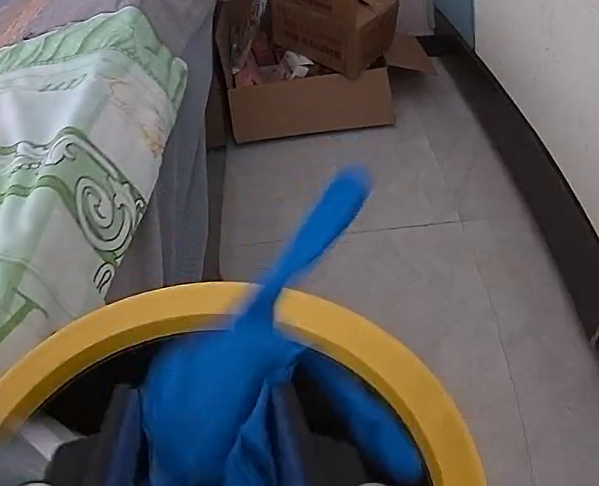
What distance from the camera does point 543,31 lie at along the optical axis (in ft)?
2.57

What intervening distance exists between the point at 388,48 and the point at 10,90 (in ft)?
3.54

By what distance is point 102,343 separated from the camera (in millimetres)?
272

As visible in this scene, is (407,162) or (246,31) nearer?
(407,162)

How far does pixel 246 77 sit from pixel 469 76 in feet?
2.02

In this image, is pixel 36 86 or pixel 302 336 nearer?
pixel 302 336

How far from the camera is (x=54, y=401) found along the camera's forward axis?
26.4cm

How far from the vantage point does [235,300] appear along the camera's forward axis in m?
0.28

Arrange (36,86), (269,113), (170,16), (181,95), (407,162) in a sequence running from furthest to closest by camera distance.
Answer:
1. (269,113)
2. (407,162)
3. (170,16)
4. (181,95)
5. (36,86)

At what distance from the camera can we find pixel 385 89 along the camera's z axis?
131.1 cm

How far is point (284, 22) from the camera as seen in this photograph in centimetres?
127.7

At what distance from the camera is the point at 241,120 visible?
52.27 inches

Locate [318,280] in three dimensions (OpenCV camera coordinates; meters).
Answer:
(0.038, 0.071, 0.998)

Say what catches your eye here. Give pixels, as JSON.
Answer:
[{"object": "blurred blue glove", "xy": [203, 445]}]

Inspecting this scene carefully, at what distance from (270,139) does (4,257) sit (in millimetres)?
1082

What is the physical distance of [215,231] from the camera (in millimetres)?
1094

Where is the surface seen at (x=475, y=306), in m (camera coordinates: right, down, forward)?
(0.328, 0.111, 0.904)

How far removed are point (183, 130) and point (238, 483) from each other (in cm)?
64.5
